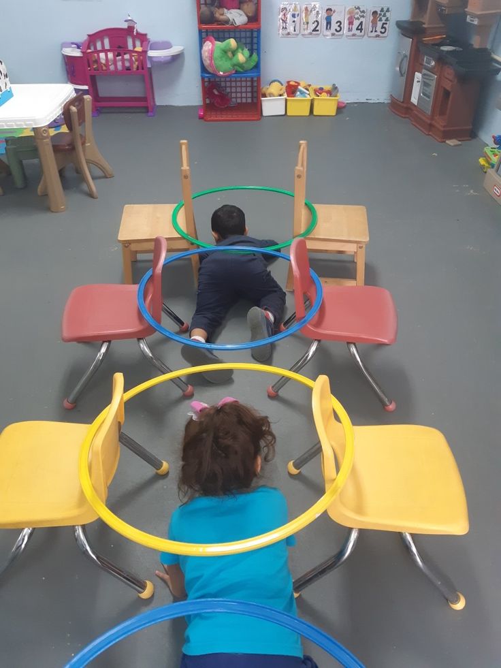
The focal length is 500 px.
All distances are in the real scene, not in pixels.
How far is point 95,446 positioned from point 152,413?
1020mm

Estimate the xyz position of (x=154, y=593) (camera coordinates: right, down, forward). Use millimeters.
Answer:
(-310, 834, 1594)

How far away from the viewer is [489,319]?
8.84 ft

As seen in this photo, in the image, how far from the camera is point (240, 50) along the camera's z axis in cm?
491

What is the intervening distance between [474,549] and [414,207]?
2688 millimetres

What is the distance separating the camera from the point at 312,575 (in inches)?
58.6

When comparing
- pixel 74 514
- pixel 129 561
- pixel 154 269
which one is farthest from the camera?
pixel 154 269

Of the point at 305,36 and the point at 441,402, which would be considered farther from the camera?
the point at 305,36

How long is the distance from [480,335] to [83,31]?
5.13 meters

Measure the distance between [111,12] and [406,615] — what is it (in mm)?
5867

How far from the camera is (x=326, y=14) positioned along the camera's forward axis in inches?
204

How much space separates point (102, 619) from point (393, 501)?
969 millimetres

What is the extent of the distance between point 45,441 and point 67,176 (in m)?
3.30

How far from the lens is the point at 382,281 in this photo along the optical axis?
9.77 feet

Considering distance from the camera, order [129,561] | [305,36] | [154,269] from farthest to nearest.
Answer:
[305,36], [154,269], [129,561]

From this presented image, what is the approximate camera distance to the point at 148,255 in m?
3.28

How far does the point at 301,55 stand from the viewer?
541cm

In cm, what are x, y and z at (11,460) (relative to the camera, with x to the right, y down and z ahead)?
(-72, 38, 150)

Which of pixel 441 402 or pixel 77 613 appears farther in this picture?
pixel 441 402

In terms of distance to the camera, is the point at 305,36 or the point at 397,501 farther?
the point at 305,36

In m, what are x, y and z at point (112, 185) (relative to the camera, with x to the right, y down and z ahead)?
(-1.14, -1.22, 4.09)

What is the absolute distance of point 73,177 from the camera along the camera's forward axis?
4219mm

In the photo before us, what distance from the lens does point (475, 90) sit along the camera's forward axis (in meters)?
4.42
